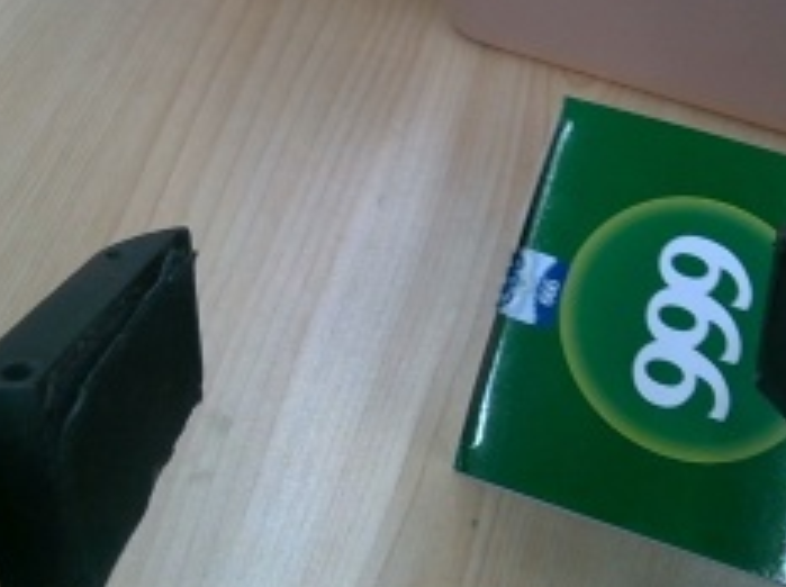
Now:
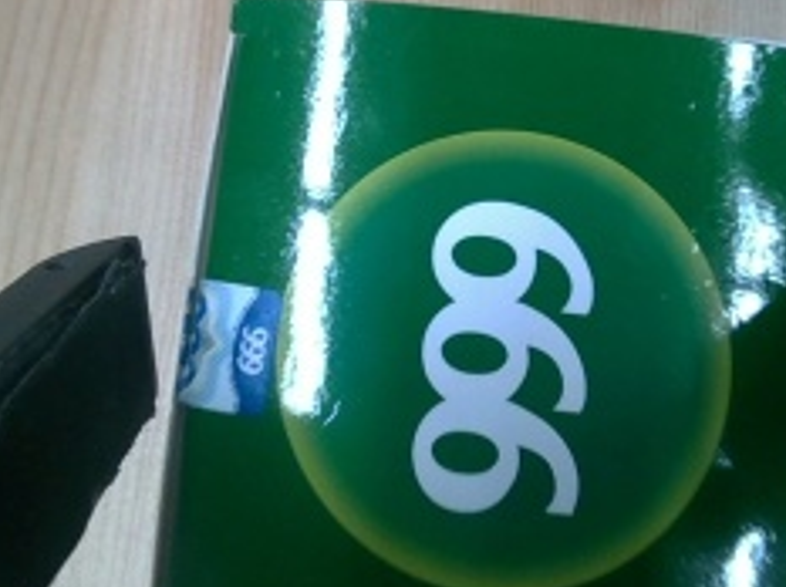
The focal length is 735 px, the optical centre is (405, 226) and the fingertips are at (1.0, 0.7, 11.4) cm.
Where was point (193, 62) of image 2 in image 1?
[454, 135]
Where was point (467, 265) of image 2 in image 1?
[679, 268]
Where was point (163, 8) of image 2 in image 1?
[439, 98]
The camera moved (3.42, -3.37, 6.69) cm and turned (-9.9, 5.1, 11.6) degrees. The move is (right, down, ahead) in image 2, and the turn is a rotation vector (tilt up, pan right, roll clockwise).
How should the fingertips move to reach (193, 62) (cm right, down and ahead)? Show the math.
Match in image 1: (454, 135)
Lens distortion: small
Corrected for the turn = (454, 135) rotated by (9.9, -5.1, -11.6) degrees = (356, 1)
Parallax in x = 356 - 193 = 163 px
Pixels from centre = 356 - 405 = -49 px
Depth = (focal length * move right - pixels from centre * move ahead) / parallax = (735 * 3.42 - (-49) * 6.69) / 163 = (2513.7 - (-327.81)) / 163 = 2841.51 / 163 = 17.4 cm
Right of the camera = (x - centre x) * depth / focal length = (193 - 405) * 17.4 / 735 = -5.0 cm
Down from the camera = (y - centre y) * depth / focal length = (62 - 226) * 17.4 / 735 = -3.9 cm
From the fingertips = (right, down, depth) - fingertips = (-5.0, -3.9, 17.4) - (1.0, 0.7, 11.4) = (-6.0, -4.6, 6.0) cm
Between the fingers? no
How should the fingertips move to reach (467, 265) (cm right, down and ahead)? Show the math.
Match in image 1: (679, 268)
Lens distortion: small
Corrected for the turn = (679, 268) rotated by (9.9, -5.1, -11.6) degrees = (600, 93)
Parallax in y = 93 - 265 = -172 px
Pixels from centre = 93 - 226 = -133 px
Depth = (focal length * move down - pixels from centre * move ahead) / parallax = (735 * (-3.37) - (-133) * 6.69) / (-172) = (-2476.95 - (-889.77)) / (-172) = -1587.18 / (-172) = 9.2 cm
Right of the camera = (x - centre x) * depth / focal length = (467 - 405) * 9.2 / 735 = 0.8 cm
Down from the camera = (y - centre y) * depth / focal length = (265 - 226) * 9.2 / 735 = 0.5 cm
From the fingertips = (right, down, depth) - fingertips = (0.8, 0.5, 9.2) - (1.0, 0.7, 11.4) = (-0.2, -0.2, -2.2) cm
Between the fingers? yes
